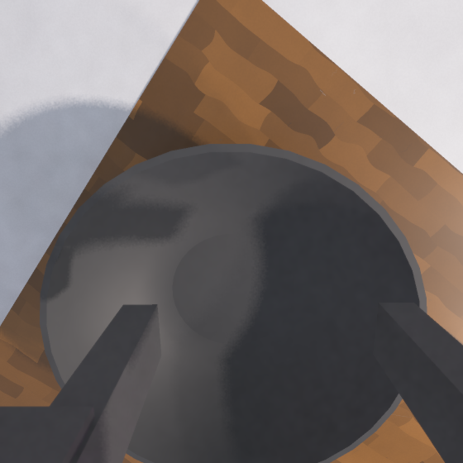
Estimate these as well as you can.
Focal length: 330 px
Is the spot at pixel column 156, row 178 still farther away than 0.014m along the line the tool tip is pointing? yes
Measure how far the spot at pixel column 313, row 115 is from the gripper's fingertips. Looks like 0.109m.
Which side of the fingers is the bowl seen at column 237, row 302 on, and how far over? For the bowl seen at column 237, row 302: 0.010m left.
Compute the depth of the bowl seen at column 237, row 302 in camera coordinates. About 0.193m from the camera.
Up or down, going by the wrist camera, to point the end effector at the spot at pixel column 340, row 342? Go down.
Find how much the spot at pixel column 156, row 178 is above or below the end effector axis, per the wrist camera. You need 0.051m up.
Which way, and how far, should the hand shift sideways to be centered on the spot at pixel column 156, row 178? Approximately 0.045m left.
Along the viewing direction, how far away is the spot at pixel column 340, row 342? Roughly 0.180m from the viewpoint.
